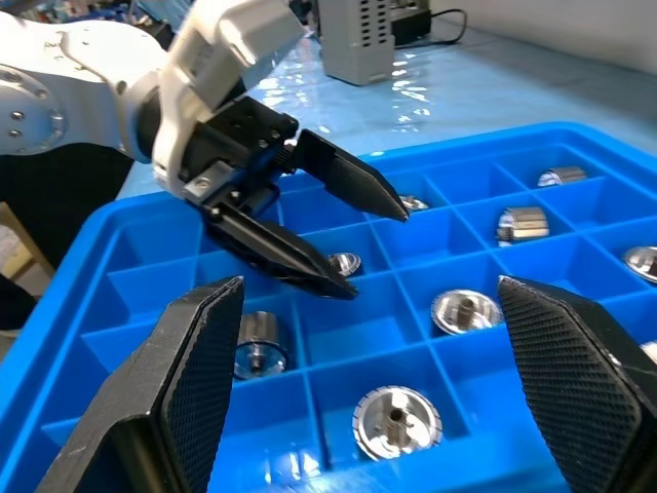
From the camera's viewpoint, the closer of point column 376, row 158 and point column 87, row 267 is point column 87, row 267.
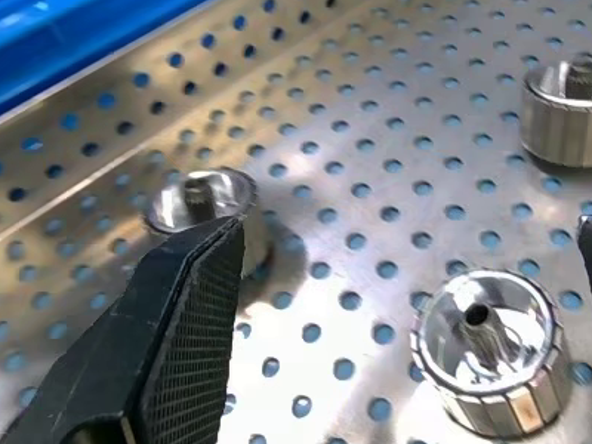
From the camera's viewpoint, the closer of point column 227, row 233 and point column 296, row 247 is point column 227, row 233.
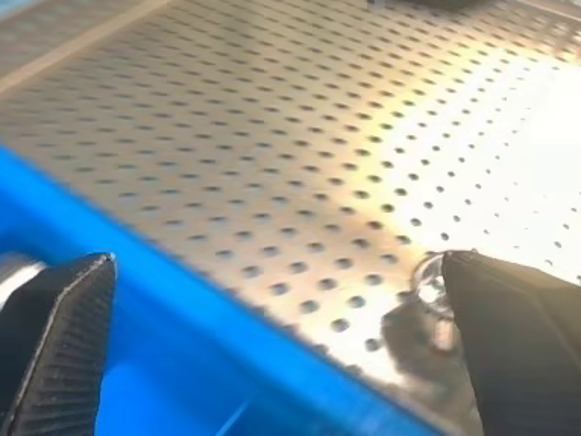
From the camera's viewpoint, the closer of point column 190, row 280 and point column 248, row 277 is point column 190, row 280.
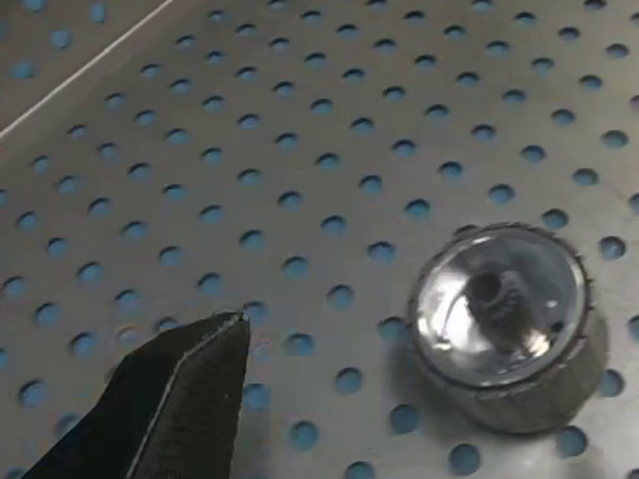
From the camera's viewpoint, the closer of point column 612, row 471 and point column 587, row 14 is point column 612, row 471.
